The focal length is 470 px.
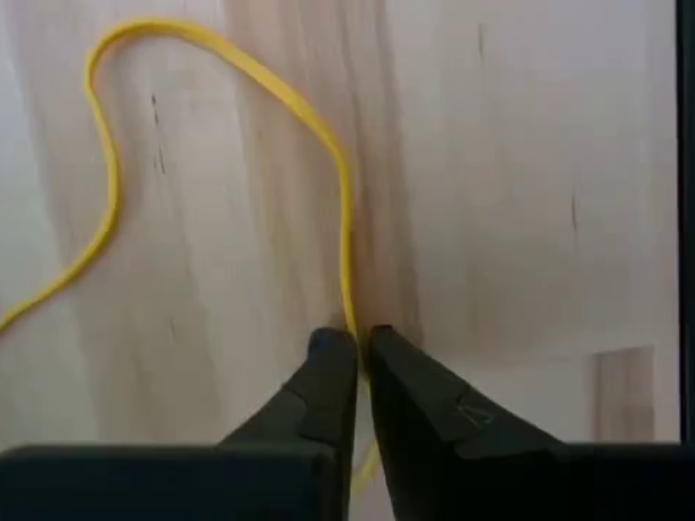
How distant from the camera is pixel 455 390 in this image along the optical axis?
0.07 m

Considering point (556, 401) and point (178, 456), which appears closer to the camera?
point (178, 456)

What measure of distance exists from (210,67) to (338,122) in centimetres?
2.7

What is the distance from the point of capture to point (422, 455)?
0.222 feet

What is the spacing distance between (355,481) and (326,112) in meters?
0.08

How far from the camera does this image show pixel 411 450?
72mm

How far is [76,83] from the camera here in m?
0.09

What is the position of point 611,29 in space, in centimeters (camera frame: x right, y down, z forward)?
(5.2, -4.6, 9.6)

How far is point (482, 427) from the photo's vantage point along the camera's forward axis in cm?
6.2

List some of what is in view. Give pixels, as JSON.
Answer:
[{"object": "yellow rubber band", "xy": [100, 243]}]

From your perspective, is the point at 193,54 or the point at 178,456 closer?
the point at 178,456

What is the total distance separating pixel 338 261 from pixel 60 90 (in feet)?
0.21

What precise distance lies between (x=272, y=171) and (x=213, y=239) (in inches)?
0.73

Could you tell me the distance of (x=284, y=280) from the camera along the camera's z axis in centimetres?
9.8

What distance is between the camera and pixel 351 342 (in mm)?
97

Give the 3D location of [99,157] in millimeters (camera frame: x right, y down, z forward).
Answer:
(-49, -21, 90)

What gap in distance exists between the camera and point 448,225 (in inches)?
3.91
